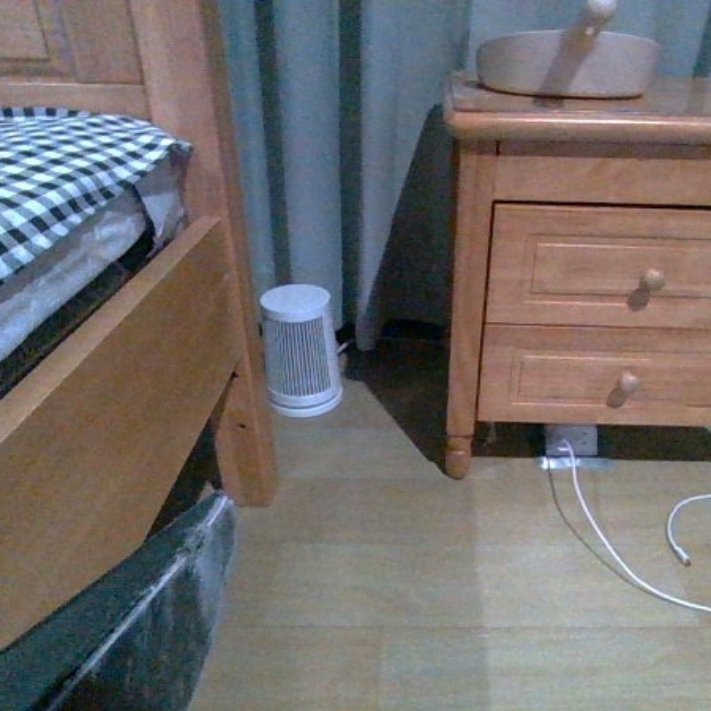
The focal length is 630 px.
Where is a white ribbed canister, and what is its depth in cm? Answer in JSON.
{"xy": [300, 348], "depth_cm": 101.6}
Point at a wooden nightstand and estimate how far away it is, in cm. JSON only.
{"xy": [656, 244], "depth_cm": 73.6}
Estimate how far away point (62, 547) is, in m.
0.369
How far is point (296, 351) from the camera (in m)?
1.018
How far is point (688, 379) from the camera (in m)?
0.831
